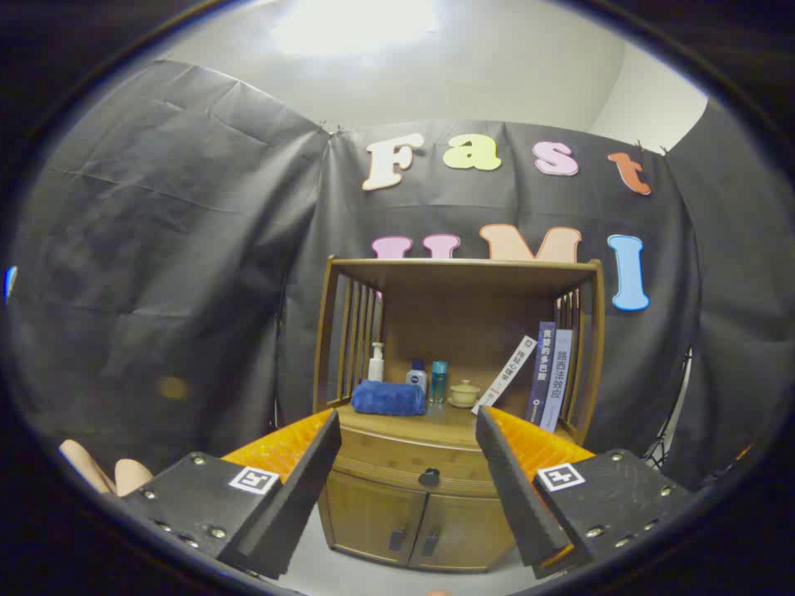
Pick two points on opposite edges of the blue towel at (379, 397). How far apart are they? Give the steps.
Real size ~ 17.0 cm
Edge pixels: (351, 395), (425, 402)
Apparent size = sqrt((425 - 351)**2 + (402 - 395)**2) = 74 px
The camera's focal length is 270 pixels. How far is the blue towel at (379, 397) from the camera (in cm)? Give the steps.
Distance = focal length * real size / apparent size = 270 * 17.0 / 74 = 62.0 cm
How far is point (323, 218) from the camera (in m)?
0.993
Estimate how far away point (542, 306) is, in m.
0.748
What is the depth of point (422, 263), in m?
0.514
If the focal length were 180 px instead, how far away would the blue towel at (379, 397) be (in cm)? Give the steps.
Distance = focal length * real size / apparent size = 180 * 17.0 / 74 = 41.4 cm
